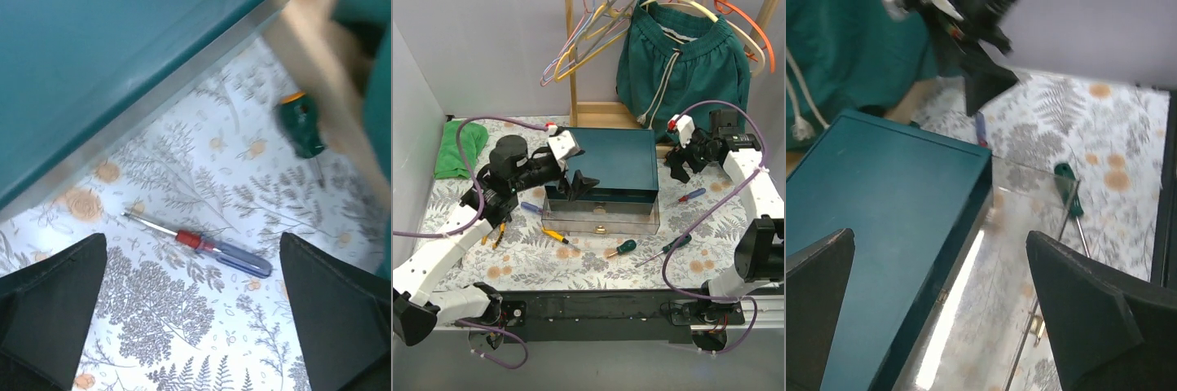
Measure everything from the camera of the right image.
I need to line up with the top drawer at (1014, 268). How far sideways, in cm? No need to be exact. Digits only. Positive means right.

+11

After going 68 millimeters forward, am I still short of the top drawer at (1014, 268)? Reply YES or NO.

YES.

